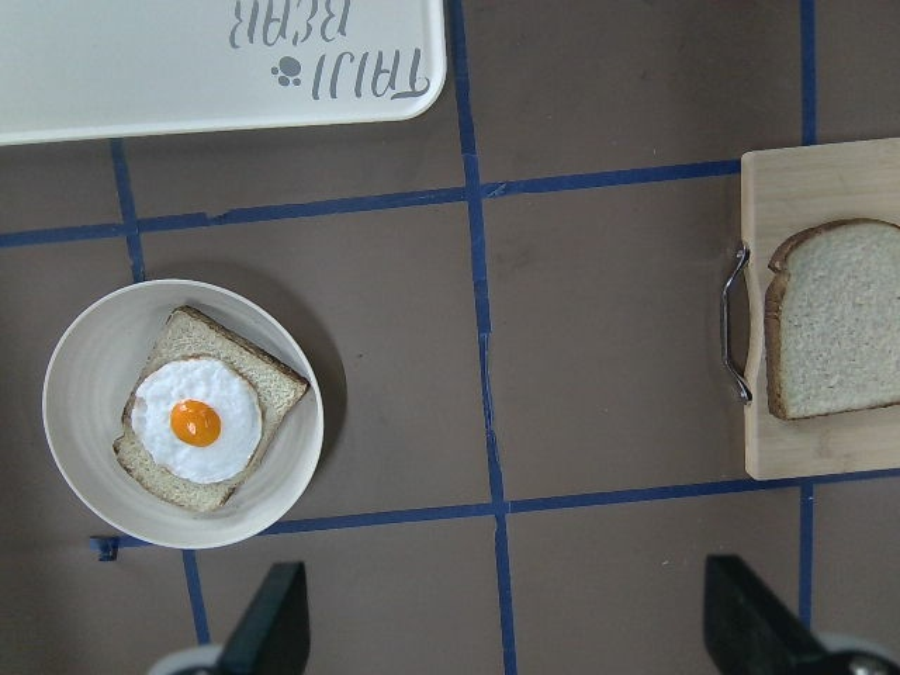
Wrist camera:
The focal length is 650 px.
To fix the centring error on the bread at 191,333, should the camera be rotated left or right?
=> Left
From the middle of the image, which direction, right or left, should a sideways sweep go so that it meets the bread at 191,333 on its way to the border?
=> Left
